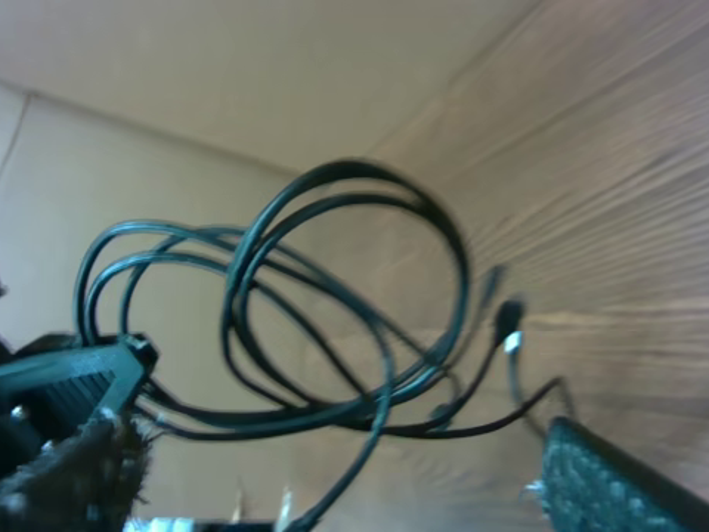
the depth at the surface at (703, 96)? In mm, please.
roughly 365 mm
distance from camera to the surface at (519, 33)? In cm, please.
roughly 58.8 cm
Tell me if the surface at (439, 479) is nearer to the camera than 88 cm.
yep
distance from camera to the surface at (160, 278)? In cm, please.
roughly 99.3 cm
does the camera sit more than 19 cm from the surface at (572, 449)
nope
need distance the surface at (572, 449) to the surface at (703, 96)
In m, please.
roughly 0.397 m
